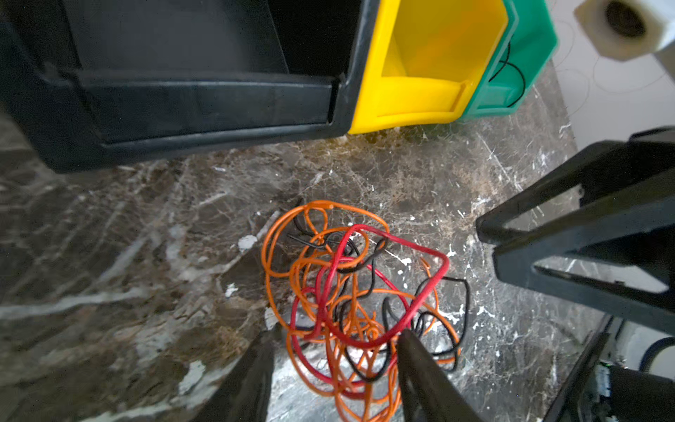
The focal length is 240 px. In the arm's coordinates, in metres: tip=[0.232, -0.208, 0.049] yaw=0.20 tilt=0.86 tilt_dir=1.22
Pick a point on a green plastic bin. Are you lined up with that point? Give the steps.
Green plastic bin: pixel (528, 43)
Going straight down, the gripper lands at: (299, 331)
Error right in the picture ~ 0.216 m
Error up in the picture ~ 0.235 m
Picture right, in the arm's axes = (cos(yaw), sin(yaw)) = (cos(0.20), sin(0.20)) = (0.980, 0.199)
Picture up, in the arm's axes = (-sin(yaw), cos(yaw)) = (-0.199, 0.980)
Move = error right * picture right + error up * picture up = 0.216 * (0.980, 0.199) + 0.235 * (-0.199, 0.980) = (0.165, 0.273) m
New position = tip + move = (0.232, -0.208) + (0.165, 0.273) = (0.397, 0.065) m
Distance to move = sqrt(0.165**2 + 0.273**2) = 0.319 m
Lined up (within 0.02 m)? 0.319 >= 0.02, so no
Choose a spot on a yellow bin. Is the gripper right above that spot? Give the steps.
Yellow bin: pixel (434, 41)
Going straight down, the gripper lands at: (299, 331)
Error right in the picture ~ 0.100 m
Error up in the picture ~ 0.197 m
Picture right, in the arm's axes = (cos(yaw), sin(yaw)) = (cos(0.20), sin(0.20)) = (0.980, 0.199)
Picture up, in the arm's axes = (-sin(yaw), cos(yaw)) = (-0.199, 0.980)
Move = error right * picture right + error up * picture up = 0.100 * (0.980, 0.199) + 0.197 * (-0.199, 0.980) = (0.059, 0.213) m
New position = tip + move = (0.232, -0.208) + (0.059, 0.213) = (0.291, 0.005) m
Distance to move = sqrt(0.059**2 + 0.213**2) = 0.221 m
Lined up (within 0.02 m)? 0.221 >= 0.02, so no
